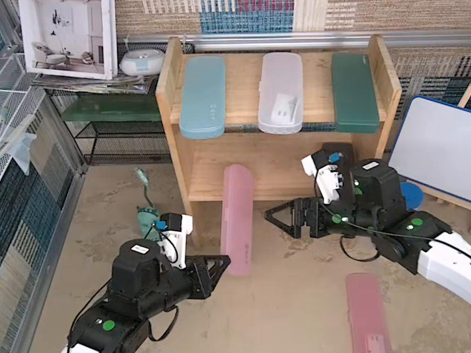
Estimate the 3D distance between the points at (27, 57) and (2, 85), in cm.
9.2
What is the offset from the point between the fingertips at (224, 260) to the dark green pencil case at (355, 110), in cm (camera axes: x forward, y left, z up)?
-5.4, -22.8, 26.4
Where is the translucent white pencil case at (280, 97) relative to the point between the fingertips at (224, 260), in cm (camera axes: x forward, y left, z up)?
-4.9, -10.0, 28.7
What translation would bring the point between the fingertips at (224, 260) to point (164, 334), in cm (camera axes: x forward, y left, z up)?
-10.2, 8.7, -10.4
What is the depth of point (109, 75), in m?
0.85
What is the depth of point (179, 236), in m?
0.68
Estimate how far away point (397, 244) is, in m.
0.58
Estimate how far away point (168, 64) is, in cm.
71.3
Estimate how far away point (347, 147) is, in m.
0.93
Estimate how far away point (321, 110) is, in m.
0.71
